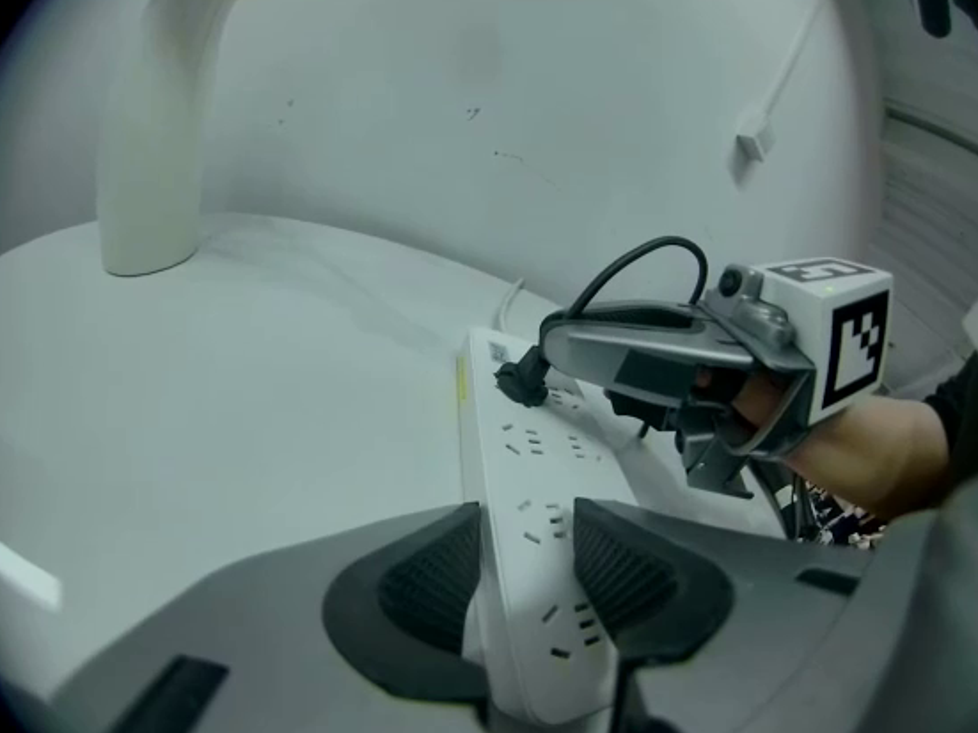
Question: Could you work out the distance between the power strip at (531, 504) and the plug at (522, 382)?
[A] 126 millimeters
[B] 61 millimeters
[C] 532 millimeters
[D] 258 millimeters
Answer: [B]

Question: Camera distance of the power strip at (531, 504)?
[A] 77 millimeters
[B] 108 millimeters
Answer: [B]

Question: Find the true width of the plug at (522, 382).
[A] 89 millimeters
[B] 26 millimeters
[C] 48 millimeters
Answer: [B]

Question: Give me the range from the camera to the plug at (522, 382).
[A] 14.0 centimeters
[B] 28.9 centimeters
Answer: [A]

